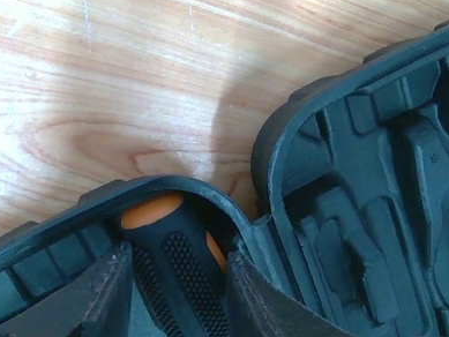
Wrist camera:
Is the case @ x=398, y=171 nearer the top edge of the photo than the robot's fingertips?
Yes.
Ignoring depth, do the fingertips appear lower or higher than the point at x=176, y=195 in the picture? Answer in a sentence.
The fingertips are lower in the picture.
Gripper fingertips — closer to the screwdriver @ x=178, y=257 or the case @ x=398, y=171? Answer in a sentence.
The screwdriver is closer.
